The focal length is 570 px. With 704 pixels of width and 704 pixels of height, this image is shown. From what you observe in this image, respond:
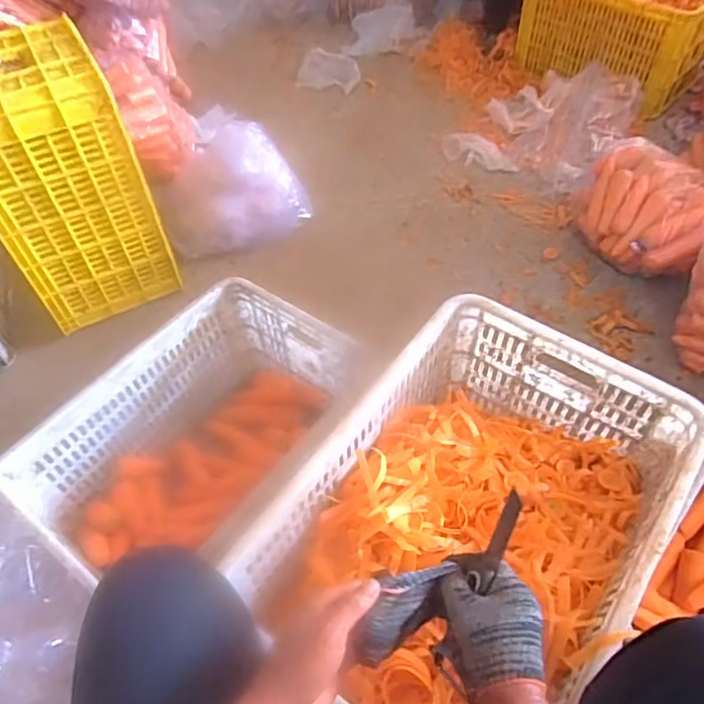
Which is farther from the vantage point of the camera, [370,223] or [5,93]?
[370,223]

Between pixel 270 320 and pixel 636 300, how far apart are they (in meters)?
0.907

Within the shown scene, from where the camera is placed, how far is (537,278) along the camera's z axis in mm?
1447

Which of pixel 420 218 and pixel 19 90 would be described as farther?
pixel 420 218

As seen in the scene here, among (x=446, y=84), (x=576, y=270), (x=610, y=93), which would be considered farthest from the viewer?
(x=446, y=84)

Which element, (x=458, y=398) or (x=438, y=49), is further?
(x=438, y=49)

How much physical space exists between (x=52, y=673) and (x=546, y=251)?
1.377m

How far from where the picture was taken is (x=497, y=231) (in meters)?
1.534

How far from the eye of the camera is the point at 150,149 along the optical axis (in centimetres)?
156.2

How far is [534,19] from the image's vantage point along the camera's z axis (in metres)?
1.951

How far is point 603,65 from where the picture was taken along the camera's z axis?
6.071ft

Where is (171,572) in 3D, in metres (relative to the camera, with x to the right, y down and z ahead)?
(-0.180, 0.220, 0.552)

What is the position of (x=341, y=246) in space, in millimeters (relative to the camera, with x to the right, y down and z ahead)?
(-27, -277, 1542)

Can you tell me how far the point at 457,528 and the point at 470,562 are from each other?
307mm

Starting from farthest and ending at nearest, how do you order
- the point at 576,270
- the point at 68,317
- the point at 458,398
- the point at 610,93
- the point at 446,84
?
the point at 446,84, the point at 610,93, the point at 576,270, the point at 68,317, the point at 458,398

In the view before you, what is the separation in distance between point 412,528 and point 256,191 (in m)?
1.008

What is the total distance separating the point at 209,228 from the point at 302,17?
1.262 metres

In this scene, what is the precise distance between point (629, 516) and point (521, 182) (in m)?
1.134

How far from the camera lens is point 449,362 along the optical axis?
1.061 metres

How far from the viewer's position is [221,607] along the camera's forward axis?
54.9cm

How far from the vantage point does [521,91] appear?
1942 millimetres

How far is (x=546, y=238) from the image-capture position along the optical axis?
1.540m

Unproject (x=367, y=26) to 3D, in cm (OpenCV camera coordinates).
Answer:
(5.9, -121.8, 223.7)
